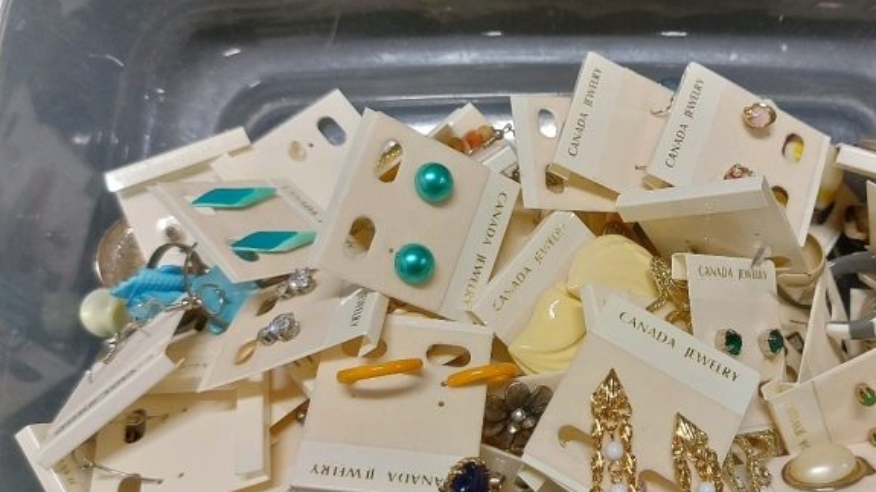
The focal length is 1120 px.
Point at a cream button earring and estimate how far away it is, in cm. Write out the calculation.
Position in the image: (824, 468)
Opposite edges: (782, 472), (873, 468)
Apparent span = √((873 − 782)² + (472 − 468)²) = 91 px
Real span ≈ 2.5 cm
Distance from the camera = focal length × real span ÷ apparent span = 1120 × 2.5 ÷ 91 = 30.8 cm
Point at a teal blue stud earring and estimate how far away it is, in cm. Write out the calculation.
Position in the image: (233, 197)
Opposite edges: (194, 201), (276, 192)
Apparent span = √((276 − 194)² + (201 − 192)²) = 82 px
Real span ≈ 2.4 cm
Distance from the camera = focal length × real span ÷ apparent span = 1120 × 2.4 ÷ 82 = 32.8 cm
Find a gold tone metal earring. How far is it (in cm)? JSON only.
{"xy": [704, 489], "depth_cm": 28.2}
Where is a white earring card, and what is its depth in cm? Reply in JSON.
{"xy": [655, 408], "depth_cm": 28.6}
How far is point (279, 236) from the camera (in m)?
0.324
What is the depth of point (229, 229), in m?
0.322
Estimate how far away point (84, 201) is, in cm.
36.9
